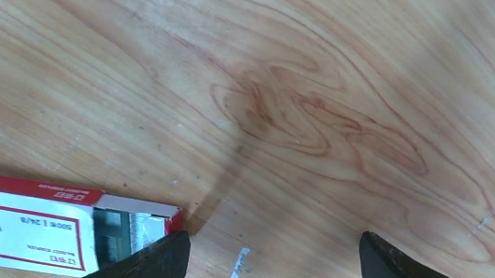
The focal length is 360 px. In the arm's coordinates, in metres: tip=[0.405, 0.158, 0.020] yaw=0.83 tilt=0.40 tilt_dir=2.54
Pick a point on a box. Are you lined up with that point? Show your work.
Box: pixel (53, 228)
Going straight down, the gripper lands at: (273, 234)
Gap right in the picture ≈ -0.086 m
Gap up in the picture ≈ 0.008 m
Picture right, in the arm's axes = (cos(yaw), sin(yaw)) = (cos(0.83), sin(0.83)) = (0.675, 0.738)
Picture up, in the arm's axes = (-sin(yaw), cos(yaw)) = (-0.738, 0.675)
Move = gap right × picture right + gap up × picture up = -0.086 × (0.675, 0.738) + 0.008 × (-0.738, 0.675) = (-0.064, -0.058) m
Goal = tip + move = (0.405, 0.158) + (-0.064, -0.058) = (0.341, 0.100) m
Length of the move = √((-0.064)² + (-0.058)²) = 0.086 m
Lined up (within 0.02 m)? 0.086 ≥ 0.02, so no
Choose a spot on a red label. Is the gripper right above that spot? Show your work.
Red label: pixel (47, 190)
Going straight down, the gripper lands at: (273, 234)
Gap right in the picture ≈ -0.089 m
Gap up in the picture ≈ 0.022 m
Picture right, in the arm's axes = (cos(yaw), sin(yaw)) = (cos(0.83), sin(0.83)) = (0.675, 0.738)
Picture up, in the arm's axes = (-sin(yaw), cos(yaw)) = (-0.738, 0.675)
Move = gap right × picture right + gap up × picture up = -0.089 × (0.675, 0.738) + 0.022 × (-0.738, 0.675) = (-0.076, -0.051) m
Goal = tip + move = (0.405, 0.158) + (-0.076, -0.051) = (0.329, 0.107) m
Length of the move = √((-0.076)² + (-0.051)²) = 0.092 m
Lined up (within 0.02 m)? 0.092 ≥ 0.02, so no
